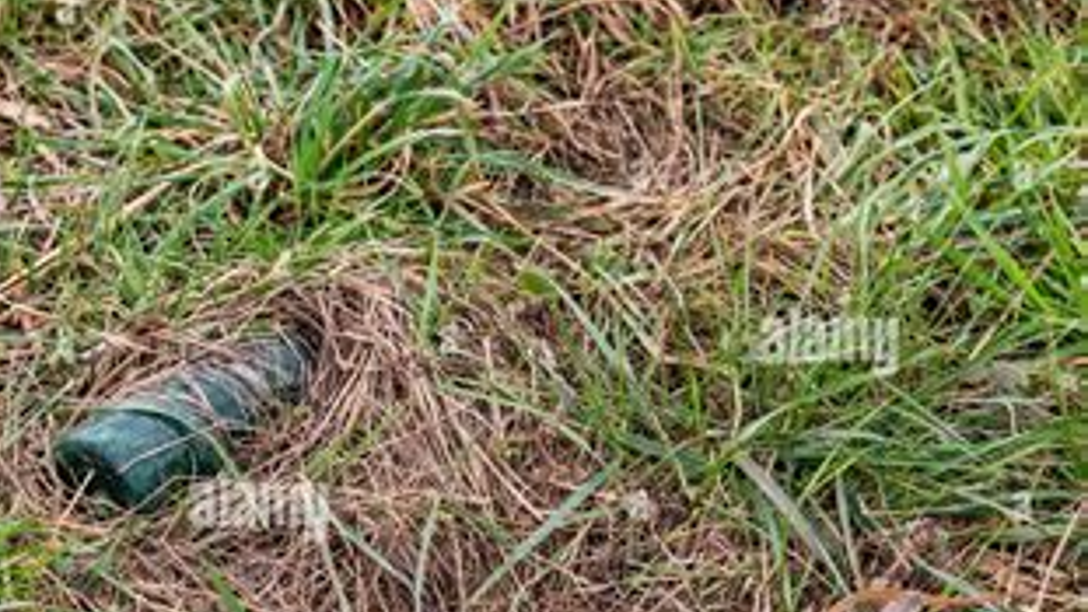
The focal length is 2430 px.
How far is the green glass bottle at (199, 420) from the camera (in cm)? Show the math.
Edge pixels: (60, 479), (314, 345)
Actual span ≈ 40.9 cm
Span in pixels = √((314 - 60)² + (479 - 345)²) = 287 px
Depth = focal length · actual span / span in pixels = 2430 · 40.9 / 287 = 346.3 cm
